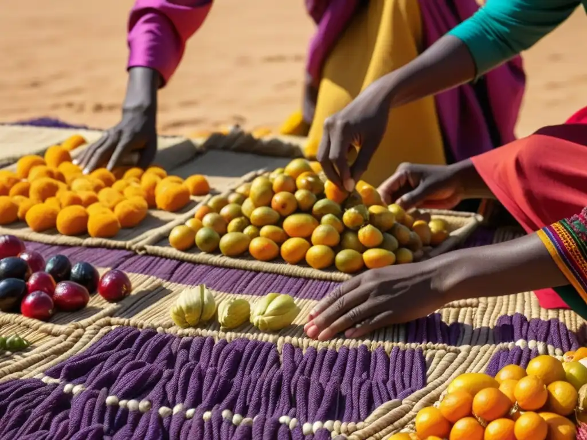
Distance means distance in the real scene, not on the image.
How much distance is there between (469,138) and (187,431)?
1.93m

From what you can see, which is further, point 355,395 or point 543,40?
point 543,40

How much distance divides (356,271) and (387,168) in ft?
2.50

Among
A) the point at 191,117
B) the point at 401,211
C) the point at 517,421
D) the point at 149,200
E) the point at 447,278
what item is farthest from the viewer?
the point at 191,117

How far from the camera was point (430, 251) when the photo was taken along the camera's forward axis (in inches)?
94.5

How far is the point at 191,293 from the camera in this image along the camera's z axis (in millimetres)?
1943

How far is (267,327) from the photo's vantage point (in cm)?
191

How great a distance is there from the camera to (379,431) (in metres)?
1.52

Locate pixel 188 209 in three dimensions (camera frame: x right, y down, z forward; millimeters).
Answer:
(-397, -38, 2836)

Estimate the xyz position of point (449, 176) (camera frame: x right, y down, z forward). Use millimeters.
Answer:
(494, -137, 2379)

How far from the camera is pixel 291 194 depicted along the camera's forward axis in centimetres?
243

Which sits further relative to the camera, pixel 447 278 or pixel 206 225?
pixel 206 225

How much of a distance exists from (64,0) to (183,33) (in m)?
10.1

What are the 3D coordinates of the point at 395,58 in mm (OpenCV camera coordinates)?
(390, -617, 2865)

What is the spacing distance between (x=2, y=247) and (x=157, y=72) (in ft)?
3.97

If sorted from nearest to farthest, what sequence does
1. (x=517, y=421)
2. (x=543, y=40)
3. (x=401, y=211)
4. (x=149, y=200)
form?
(x=517, y=421) < (x=401, y=211) < (x=149, y=200) < (x=543, y=40)

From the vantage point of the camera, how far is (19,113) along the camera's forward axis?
618 centimetres

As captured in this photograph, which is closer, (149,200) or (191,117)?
(149,200)

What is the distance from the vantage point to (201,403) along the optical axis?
1.62m

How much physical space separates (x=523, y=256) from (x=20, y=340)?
47.6 inches

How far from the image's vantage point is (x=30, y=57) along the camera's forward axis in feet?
28.1

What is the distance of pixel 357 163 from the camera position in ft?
6.87

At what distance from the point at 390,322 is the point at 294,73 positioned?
6073 mm
